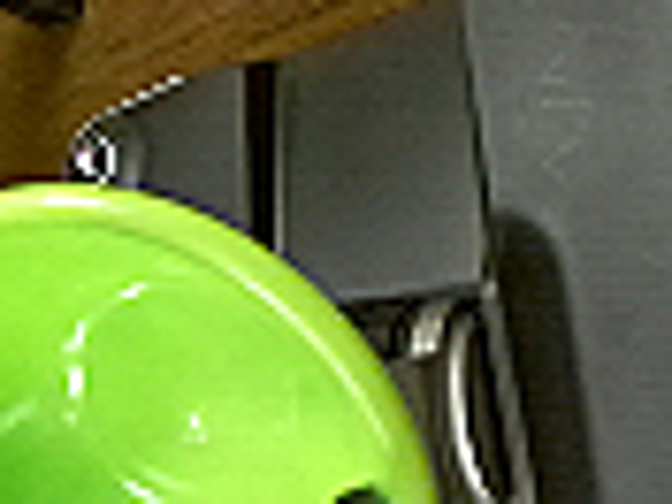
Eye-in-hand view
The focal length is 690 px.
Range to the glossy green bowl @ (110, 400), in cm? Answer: I'd say 15.0 cm.
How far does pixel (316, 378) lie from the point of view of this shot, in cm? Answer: Roughly 12.6 cm from the viewpoint.
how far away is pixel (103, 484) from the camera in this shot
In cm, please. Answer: Its depth is about 15.2 cm.
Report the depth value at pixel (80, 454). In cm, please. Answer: That's 15.2 cm.
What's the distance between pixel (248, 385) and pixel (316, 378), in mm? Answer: Best guess: 20 mm.
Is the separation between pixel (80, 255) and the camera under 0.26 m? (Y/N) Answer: Y
